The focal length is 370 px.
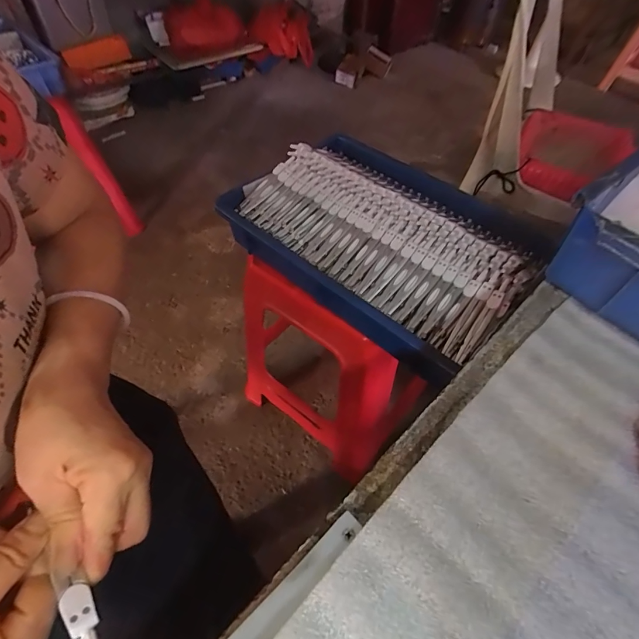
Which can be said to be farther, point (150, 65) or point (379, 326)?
point (150, 65)

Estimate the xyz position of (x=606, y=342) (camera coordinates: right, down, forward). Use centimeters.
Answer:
(22.3, 1.8, 28.9)

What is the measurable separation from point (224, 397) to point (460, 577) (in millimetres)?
836

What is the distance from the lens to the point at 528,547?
20.5cm

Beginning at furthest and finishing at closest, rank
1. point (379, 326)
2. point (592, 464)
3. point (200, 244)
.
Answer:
point (200, 244) → point (379, 326) → point (592, 464)

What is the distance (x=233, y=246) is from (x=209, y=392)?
52.7 centimetres

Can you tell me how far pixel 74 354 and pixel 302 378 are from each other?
2.597ft

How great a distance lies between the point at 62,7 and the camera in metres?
1.457

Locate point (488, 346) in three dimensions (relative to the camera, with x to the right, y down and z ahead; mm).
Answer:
(131, 21, 288)

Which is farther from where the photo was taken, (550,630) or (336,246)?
(336,246)

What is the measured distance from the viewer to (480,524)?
0.683ft

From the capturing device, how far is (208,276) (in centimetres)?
124.7

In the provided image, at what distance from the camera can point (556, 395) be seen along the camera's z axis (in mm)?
258

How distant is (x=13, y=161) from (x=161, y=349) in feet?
2.880

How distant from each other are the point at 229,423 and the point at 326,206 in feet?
2.028

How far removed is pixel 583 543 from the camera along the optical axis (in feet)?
0.675

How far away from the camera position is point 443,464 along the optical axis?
0.221m

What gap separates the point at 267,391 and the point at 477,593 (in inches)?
27.23

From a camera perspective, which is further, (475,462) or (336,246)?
(336,246)

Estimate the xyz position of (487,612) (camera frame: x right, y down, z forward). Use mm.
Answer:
(84, 146, 185)

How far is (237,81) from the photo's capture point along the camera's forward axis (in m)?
2.257

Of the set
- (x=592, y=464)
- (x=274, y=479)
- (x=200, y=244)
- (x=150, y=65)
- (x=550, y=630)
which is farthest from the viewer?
(x=150, y=65)

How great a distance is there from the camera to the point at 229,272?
4.030 ft
